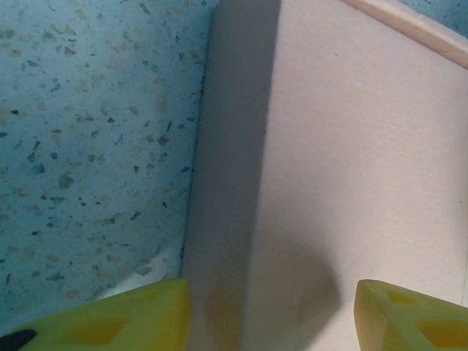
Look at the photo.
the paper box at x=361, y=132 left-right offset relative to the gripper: right: 0.024 m
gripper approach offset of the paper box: 0.024 m
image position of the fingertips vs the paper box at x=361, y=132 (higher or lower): lower
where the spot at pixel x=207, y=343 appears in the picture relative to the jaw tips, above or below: below
